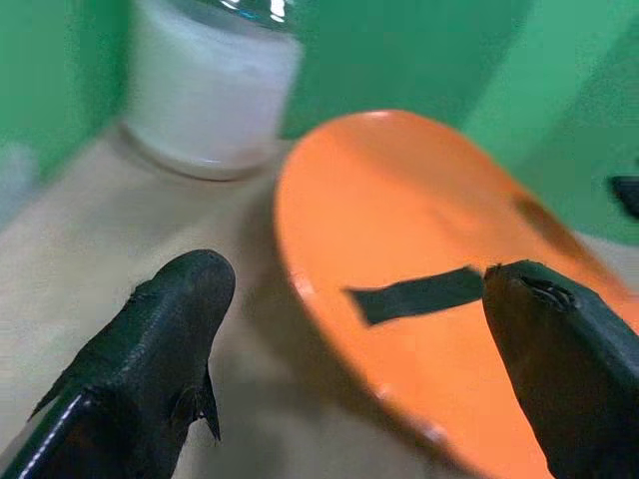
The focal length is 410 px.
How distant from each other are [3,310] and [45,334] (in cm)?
2.1

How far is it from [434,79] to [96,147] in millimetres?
263

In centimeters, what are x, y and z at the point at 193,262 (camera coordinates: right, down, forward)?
(-2.7, 0.5, 8.5)

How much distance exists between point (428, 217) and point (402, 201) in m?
0.019

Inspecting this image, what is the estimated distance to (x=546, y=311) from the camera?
7.3 cm

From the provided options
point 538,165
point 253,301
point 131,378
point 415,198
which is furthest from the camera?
point 538,165

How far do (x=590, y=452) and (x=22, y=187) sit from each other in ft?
0.831

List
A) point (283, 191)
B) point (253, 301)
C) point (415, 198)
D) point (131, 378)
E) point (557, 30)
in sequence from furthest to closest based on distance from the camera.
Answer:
point (557, 30) > point (415, 198) > point (253, 301) > point (283, 191) > point (131, 378)

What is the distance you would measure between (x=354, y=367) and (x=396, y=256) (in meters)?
0.095

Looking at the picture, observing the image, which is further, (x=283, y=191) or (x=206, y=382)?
(x=283, y=191)

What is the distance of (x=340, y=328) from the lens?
0.135 metres

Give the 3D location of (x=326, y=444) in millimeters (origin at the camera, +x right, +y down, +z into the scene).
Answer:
(2, 85, 168)

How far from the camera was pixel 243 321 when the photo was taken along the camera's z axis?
0.202 metres

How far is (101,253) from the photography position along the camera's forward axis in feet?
0.684

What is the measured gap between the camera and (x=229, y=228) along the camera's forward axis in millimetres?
253

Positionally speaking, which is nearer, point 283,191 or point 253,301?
point 283,191

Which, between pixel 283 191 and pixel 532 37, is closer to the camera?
pixel 283 191

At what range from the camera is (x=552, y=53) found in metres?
0.327

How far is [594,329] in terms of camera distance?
6.6 cm

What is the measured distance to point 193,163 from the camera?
0.263m

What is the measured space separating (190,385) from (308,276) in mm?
74

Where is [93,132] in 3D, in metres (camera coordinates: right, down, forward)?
(-0.150, -0.070, 0.264)

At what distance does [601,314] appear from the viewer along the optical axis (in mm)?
69
